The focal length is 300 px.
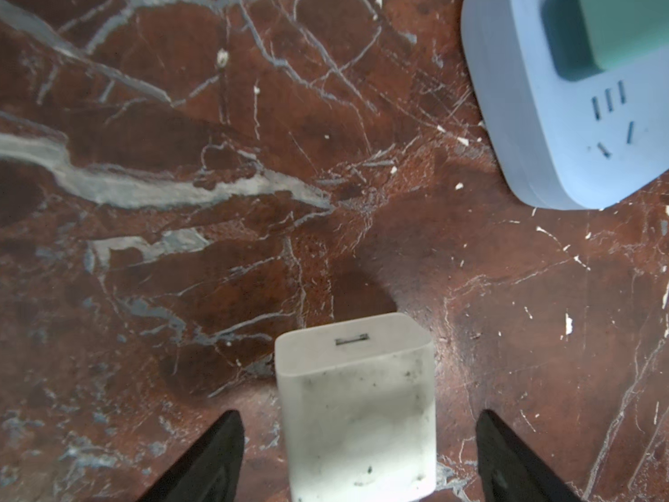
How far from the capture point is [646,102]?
0.336ft

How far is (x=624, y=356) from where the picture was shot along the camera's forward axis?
163 mm

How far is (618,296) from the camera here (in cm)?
15.5

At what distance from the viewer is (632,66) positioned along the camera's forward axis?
0.10 meters

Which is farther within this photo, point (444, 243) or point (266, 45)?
point (444, 243)

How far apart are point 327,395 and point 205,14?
119mm

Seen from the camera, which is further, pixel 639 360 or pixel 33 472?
pixel 639 360

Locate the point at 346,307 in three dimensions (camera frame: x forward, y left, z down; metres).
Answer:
(0.124, -0.005, 0.022)

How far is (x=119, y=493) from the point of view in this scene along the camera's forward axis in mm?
116

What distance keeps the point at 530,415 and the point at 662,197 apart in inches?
5.25

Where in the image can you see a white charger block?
[357,408]

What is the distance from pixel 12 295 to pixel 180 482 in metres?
0.08

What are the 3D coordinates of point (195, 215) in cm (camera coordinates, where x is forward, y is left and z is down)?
(10.8, 4.7, -1.1)

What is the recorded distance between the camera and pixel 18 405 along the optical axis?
106 mm

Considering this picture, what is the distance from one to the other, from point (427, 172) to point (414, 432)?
92 millimetres

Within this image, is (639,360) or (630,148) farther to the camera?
(639,360)

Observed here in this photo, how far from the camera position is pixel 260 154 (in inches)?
4.29

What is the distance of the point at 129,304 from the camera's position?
108 mm
